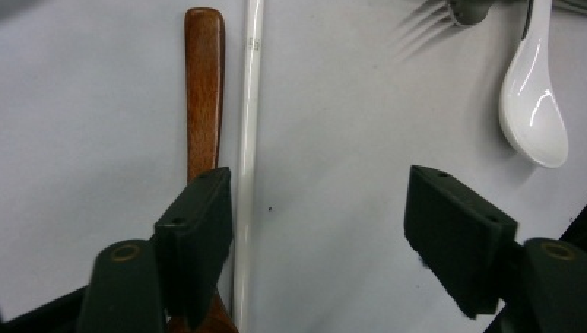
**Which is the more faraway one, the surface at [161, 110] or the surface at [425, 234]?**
The surface at [161, 110]

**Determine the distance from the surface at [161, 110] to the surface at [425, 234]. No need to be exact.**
4 inches

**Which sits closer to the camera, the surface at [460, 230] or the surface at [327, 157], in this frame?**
The surface at [460, 230]

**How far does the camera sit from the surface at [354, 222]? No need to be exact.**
6 inches

